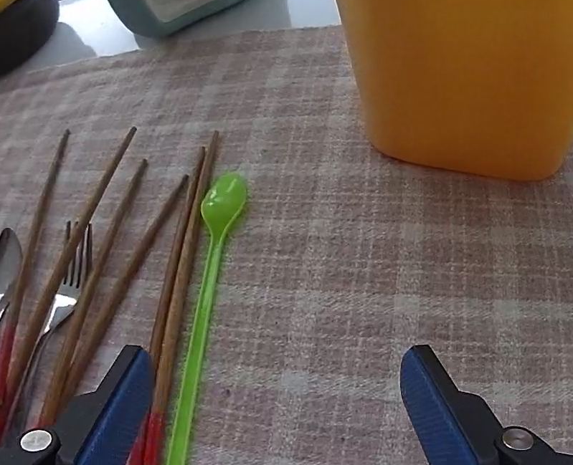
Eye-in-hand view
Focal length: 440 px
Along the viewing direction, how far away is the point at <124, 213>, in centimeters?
The point at <124, 213> sits about 25.7 cm away.
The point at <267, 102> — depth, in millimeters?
285 mm, roughly.
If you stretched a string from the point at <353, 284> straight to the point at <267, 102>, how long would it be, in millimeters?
It's about 142 mm.
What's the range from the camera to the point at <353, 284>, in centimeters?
20.7 cm from the camera.
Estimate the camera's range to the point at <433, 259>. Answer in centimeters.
20.5 cm or so.
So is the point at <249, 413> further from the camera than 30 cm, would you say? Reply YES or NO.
NO
